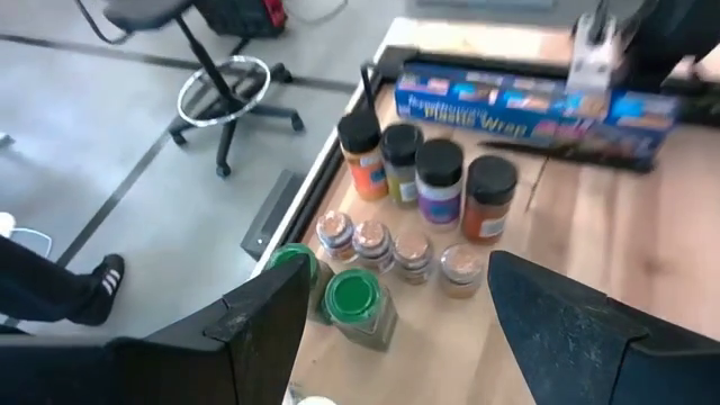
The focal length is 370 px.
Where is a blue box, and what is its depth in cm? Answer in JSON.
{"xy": [619, 123], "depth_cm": 43.0}
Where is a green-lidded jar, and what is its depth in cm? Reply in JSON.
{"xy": [321, 271], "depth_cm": 31.3}
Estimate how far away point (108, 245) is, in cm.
157.7
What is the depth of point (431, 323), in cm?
36.2
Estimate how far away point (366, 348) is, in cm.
36.1
